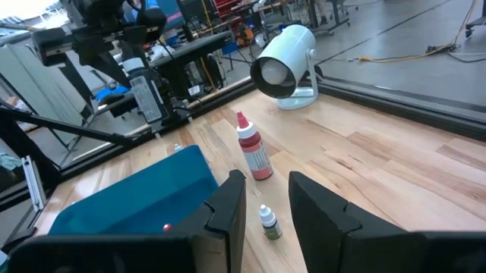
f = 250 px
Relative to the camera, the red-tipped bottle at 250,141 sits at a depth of 36.8 cm.
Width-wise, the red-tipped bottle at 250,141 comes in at 3.4 cm.
